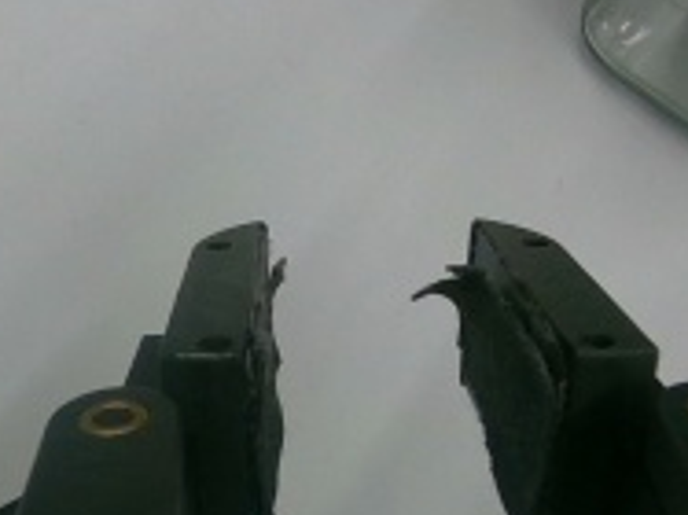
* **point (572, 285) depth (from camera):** 4 inches
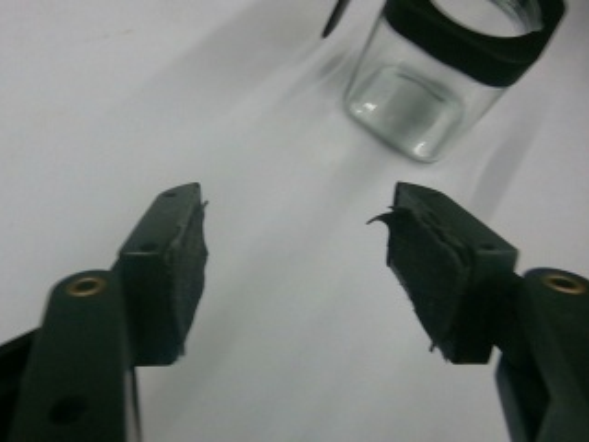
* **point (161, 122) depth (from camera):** 9 inches
